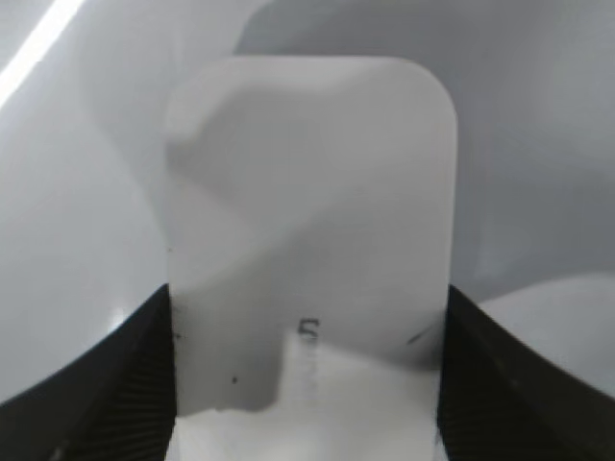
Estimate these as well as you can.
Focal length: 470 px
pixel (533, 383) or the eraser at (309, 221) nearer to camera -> Pixel (533, 383).
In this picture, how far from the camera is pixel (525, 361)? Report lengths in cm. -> About 8.0 cm.
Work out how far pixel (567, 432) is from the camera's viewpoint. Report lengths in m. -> About 0.063 m.
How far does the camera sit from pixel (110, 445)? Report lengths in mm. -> About 74 mm.
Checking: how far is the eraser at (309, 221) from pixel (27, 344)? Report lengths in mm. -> About 111 mm.
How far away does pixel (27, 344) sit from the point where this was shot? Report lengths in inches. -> About 5.9 in.
